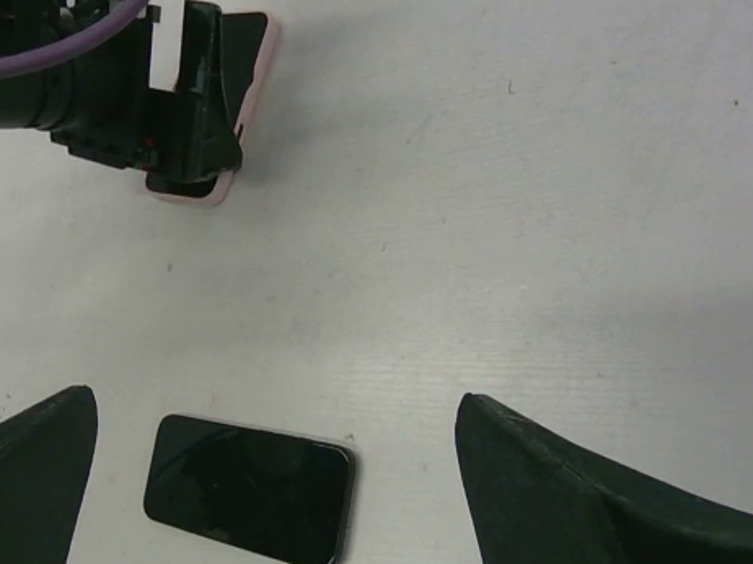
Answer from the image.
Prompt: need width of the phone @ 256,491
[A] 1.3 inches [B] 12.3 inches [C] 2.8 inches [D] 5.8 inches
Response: C

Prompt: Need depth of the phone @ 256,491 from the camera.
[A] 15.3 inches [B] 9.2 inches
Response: A

